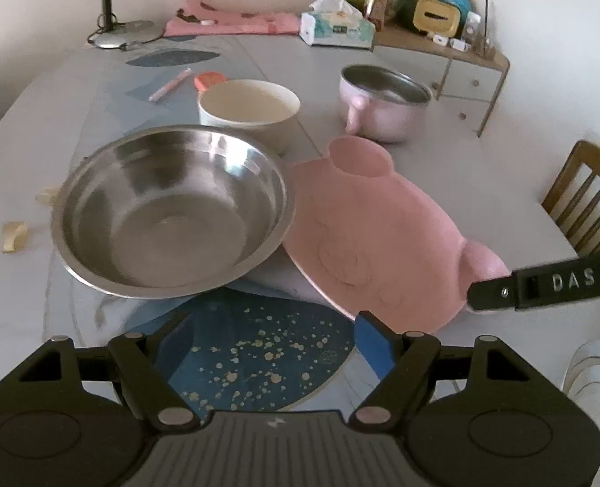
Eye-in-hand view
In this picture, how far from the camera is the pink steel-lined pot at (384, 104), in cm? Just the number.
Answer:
36
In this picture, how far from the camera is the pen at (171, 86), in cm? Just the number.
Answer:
46
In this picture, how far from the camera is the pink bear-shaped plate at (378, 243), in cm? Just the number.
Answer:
31
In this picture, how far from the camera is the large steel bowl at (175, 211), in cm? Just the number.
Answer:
30
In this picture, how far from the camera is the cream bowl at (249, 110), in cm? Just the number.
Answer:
38
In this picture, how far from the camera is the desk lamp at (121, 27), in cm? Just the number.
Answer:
63
